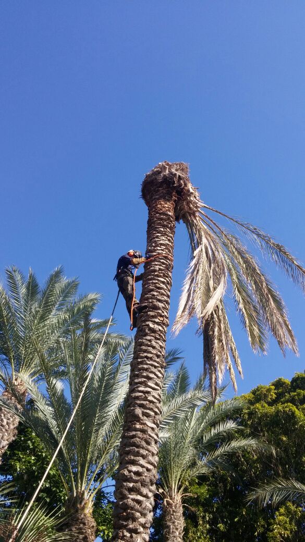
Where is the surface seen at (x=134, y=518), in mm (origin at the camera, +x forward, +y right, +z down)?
(4891, -199, 2692)

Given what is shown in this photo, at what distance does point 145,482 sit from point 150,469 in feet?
0.57

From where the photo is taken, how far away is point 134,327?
7414 millimetres

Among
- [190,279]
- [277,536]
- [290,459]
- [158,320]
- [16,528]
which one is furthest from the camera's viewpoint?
[290,459]

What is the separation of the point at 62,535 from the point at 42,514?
1.27 metres

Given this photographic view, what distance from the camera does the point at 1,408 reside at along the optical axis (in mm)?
9977

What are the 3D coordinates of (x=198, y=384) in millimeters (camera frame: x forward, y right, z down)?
(13023, 1330, 3286)

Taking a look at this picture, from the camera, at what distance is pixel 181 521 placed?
36.6ft

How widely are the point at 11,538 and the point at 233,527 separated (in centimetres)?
979

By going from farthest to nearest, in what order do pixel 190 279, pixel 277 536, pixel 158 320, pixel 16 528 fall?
pixel 277 536, pixel 190 279, pixel 158 320, pixel 16 528

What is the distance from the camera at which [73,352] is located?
8.96 meters

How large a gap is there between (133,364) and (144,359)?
0.62 ft

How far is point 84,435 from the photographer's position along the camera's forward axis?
27.0ft

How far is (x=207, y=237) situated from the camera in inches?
386

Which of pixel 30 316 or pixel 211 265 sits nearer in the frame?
pixel 211 265

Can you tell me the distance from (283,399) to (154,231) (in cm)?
967

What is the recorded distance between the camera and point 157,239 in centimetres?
808

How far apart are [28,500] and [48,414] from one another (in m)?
3.90

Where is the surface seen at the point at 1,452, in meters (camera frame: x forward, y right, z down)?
(9.74, -3.27, 3.93)

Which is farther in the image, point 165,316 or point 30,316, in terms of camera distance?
point 30,316

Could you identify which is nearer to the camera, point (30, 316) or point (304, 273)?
point (304, 273)

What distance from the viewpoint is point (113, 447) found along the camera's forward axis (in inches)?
339

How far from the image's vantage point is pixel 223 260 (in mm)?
9742
